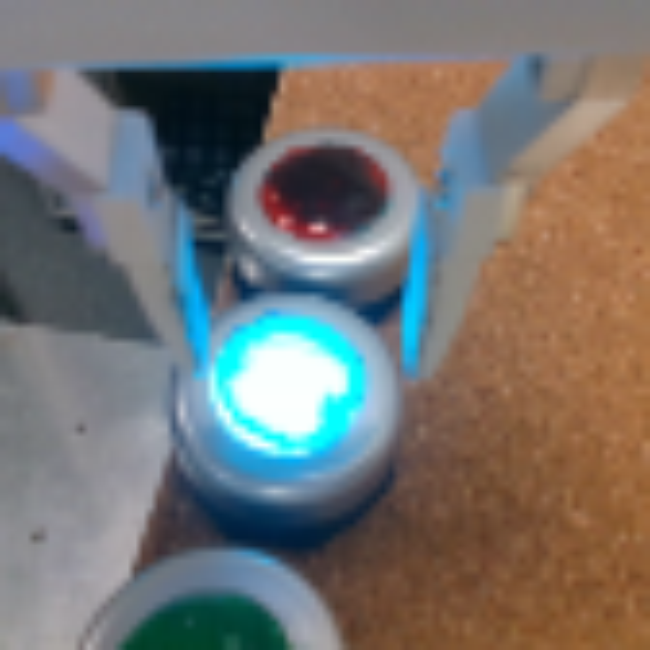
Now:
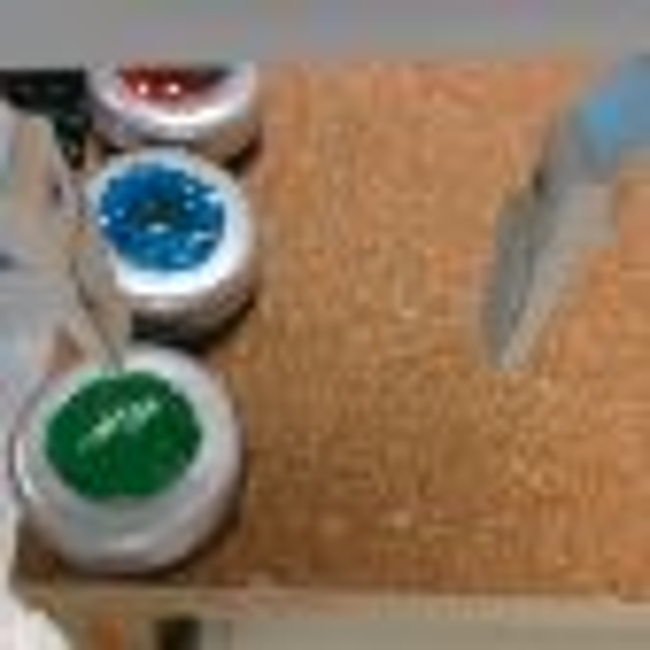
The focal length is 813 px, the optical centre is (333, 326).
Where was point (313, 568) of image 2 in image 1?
out of view
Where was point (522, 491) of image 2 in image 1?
out of view
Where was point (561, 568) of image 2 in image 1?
out of view
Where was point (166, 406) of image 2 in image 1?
[264, 649]
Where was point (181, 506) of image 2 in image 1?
out of view
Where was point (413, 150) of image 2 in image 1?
[600, 301]
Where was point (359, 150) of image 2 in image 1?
[532, 297]
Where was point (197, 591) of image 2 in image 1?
out of view
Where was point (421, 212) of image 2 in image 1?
[606, 382]
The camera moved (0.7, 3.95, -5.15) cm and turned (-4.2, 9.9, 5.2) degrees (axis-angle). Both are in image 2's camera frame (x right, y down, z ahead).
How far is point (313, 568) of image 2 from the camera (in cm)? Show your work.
Match in image 1: out of view, so can't triangulate
Depth by eye: about 26.3 cm
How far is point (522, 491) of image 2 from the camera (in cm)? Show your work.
Match in image 1: out of view, so can't triangulate
Depth by eye: about 28.4 cm
